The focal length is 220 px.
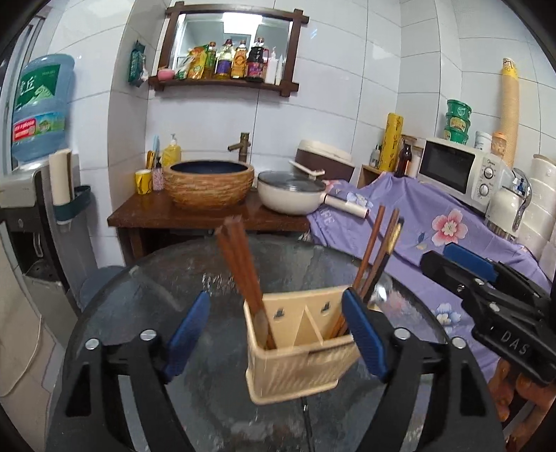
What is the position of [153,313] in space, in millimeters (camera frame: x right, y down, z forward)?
(-234, 163, 333)

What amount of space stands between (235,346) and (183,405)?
13.6 centimetres

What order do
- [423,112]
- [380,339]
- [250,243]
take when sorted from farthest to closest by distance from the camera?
[423,112]
[250,243]
[380,339]

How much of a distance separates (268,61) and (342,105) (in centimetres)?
49.9

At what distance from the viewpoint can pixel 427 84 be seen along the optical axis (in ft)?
2.708

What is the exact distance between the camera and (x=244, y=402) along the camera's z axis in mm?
221

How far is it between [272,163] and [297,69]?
563 mm

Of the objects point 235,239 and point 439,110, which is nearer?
point 235,239

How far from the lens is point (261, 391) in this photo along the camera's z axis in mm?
203

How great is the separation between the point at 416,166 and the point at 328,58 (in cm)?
77.6

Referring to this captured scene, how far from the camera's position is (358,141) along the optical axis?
1.199m

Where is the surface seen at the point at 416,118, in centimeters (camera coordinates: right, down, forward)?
(82.0, -64.7, 97.6)

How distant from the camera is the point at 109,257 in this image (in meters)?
0.756

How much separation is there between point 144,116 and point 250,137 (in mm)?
593

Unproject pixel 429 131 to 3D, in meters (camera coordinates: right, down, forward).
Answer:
(0.836, -0.531, 0.890)

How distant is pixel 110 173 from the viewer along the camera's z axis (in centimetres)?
63.7

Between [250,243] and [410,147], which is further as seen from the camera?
[410,147]

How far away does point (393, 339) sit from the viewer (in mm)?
68

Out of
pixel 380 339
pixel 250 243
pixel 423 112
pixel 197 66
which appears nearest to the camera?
pixel 380 339

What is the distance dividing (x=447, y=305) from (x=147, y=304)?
0.849 meters

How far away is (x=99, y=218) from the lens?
0.676m

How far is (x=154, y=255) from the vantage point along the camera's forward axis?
1.631 feet

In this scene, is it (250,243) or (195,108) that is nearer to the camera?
(250,243)
